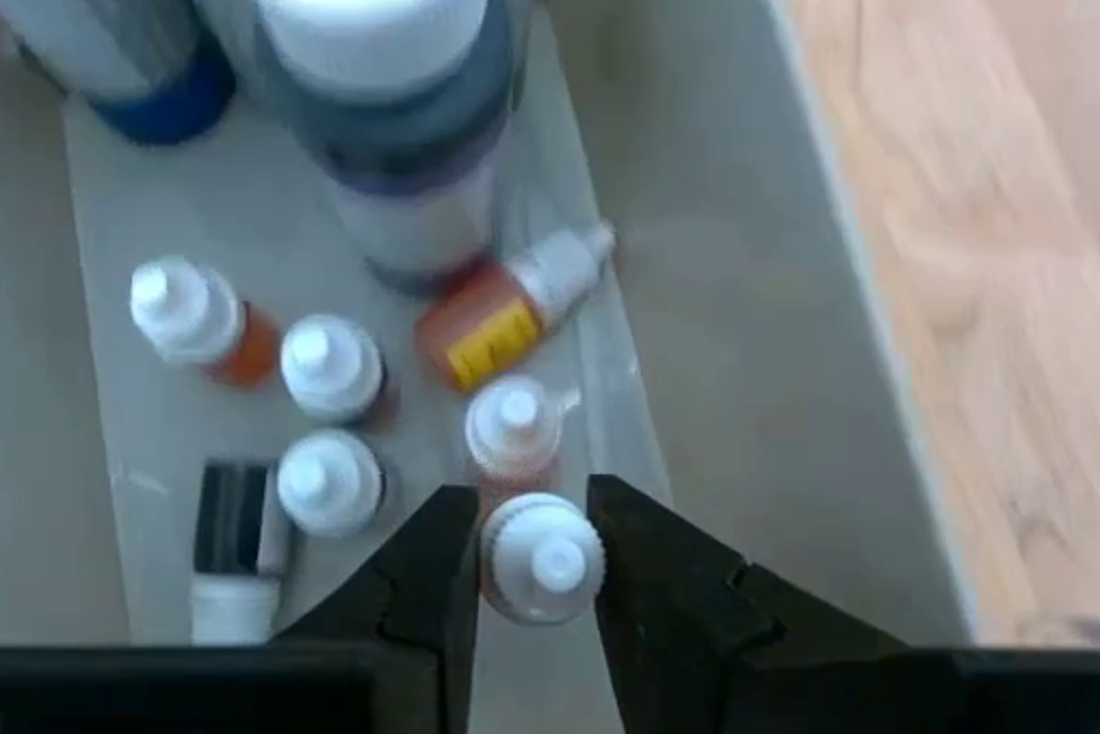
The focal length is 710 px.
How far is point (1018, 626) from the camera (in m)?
0.15
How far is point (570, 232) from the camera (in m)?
0.16
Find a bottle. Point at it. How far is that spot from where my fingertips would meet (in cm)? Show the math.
Where the fingertips would meet: at (531, 502), depth ≈ 10.9 cm
Bottle: at (477, 332), depth ≈ 14.5 cm
Ahead = object depth − fingertip depth = 14.5 − 10.9 = 3.6 cm
Right of the fingertips ≈ -0.8 cm
Down from the fingertips ≈ -2.9 cm
Total distance = √(ahead² + right² + down²) = √(3.6² + (-0.8)² + (-2.9)²) = 4.7 cm
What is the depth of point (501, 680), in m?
0.15
